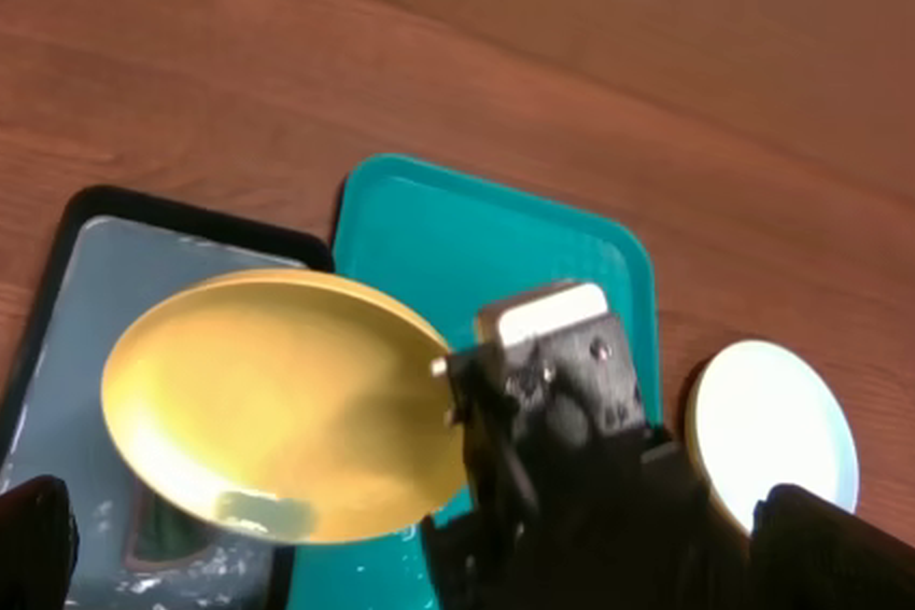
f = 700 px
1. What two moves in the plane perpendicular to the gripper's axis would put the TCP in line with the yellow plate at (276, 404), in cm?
The sideways and vertical offset from the gripper's axis to the yellow plate at (276, 404) is 7.0 cm left and 14.4 cm down.
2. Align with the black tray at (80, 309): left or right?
Left, judging by the image.
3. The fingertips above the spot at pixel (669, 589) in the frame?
Yes.
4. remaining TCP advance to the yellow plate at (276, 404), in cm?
The yellow plate at (276, 404) is 21.4 cm ahead.
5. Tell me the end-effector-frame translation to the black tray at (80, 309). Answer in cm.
Using the gripper's own axes, the move from the fingertips to the black tray at (80, 309) is 22.8 cm left, 16.2 cm down and 34.2 cm forward.
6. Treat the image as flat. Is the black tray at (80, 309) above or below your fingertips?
In the image, the black tray at (80, 309) is above the fingertips.
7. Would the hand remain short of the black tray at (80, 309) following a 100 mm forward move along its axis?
yes
